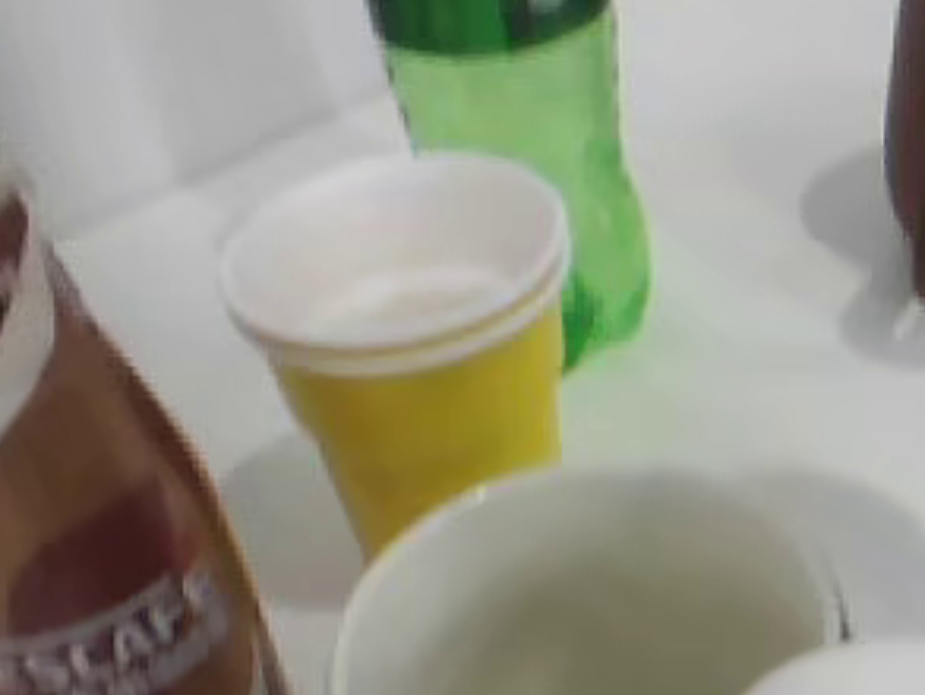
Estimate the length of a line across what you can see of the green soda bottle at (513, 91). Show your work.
True span ~ 5.5 cm
Opposite edges: (398, 108), (617, 77)
Span in the image = sqrt((617 - 398)**2 + (108 - 77)**2) = 221 px
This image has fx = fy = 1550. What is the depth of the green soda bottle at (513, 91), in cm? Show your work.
Distance from the camera = focal length * true span / span in the image = 1550 * 5.5 / 221 = 38.6 cm
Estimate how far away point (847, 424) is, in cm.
39.8
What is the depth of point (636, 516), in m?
0.258
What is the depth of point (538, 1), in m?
0.360
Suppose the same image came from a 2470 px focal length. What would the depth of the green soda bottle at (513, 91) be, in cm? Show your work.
Distance from the camera = focal length * true span / span in the image = 2470 * 5.5 / 221 = 61.5 cm
